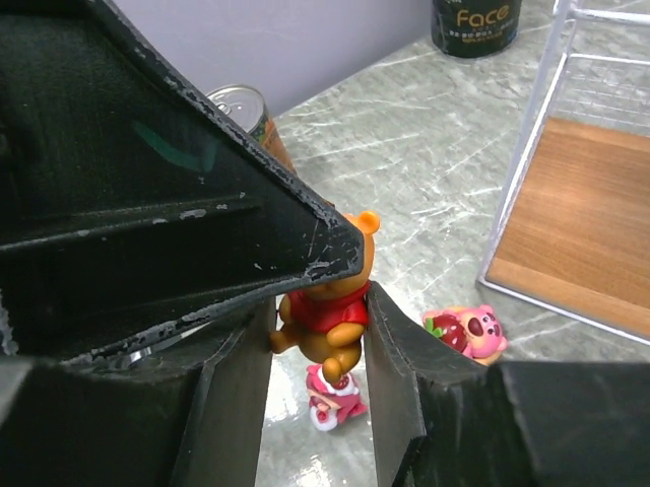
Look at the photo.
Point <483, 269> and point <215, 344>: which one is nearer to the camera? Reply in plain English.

Point <215, 344>, I think.

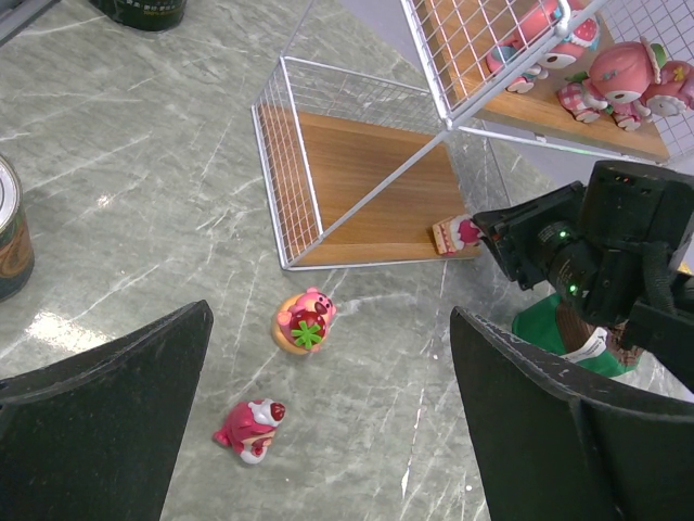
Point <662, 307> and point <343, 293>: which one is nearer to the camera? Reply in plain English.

Point <662, 307>, I think.

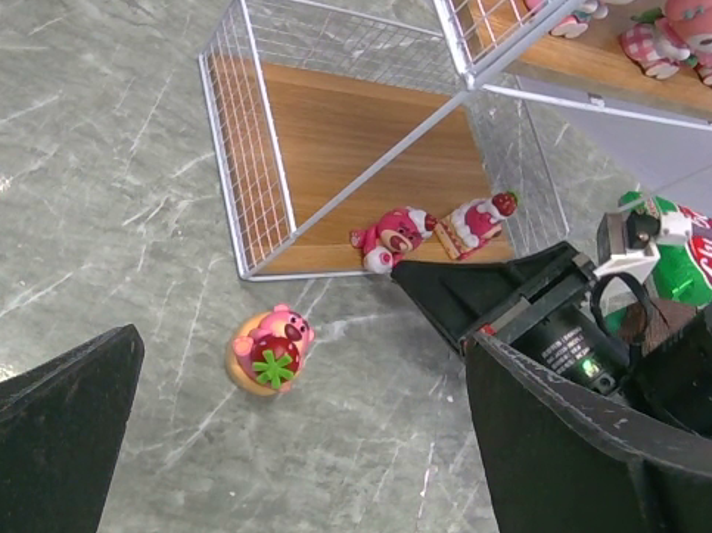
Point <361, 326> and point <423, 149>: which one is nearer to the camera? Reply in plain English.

Point <361, 326>, I think.

